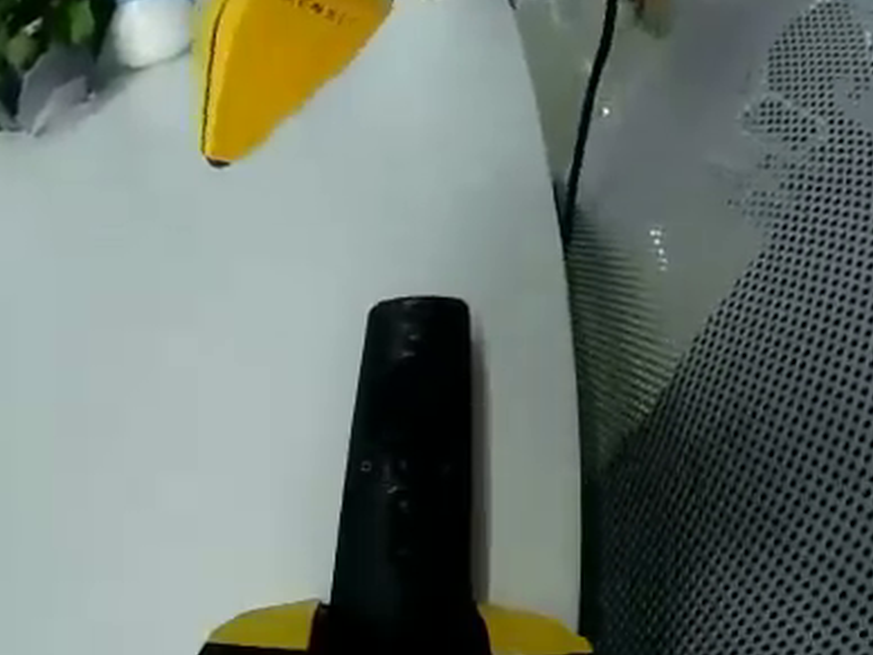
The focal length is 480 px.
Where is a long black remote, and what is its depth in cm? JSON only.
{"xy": [401, 617], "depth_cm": 10.0}
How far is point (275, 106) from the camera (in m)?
0.082
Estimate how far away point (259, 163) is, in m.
0.266
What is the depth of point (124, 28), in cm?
39.2
